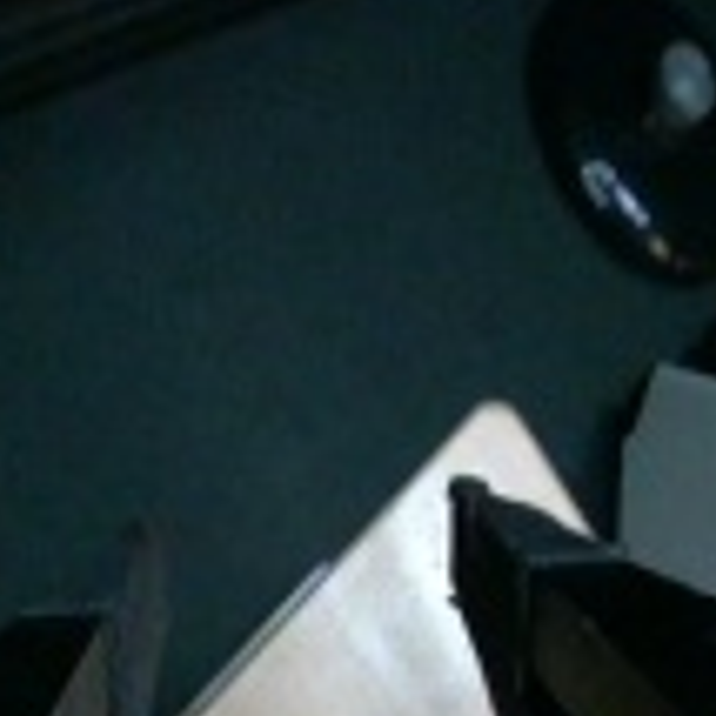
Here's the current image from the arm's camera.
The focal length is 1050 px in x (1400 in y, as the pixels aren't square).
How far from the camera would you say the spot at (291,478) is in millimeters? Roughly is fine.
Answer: 333 mm
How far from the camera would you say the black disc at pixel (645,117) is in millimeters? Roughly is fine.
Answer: 440 mm
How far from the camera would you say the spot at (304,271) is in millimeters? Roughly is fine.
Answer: 360 mm
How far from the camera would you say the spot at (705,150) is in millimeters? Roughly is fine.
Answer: 449 mm
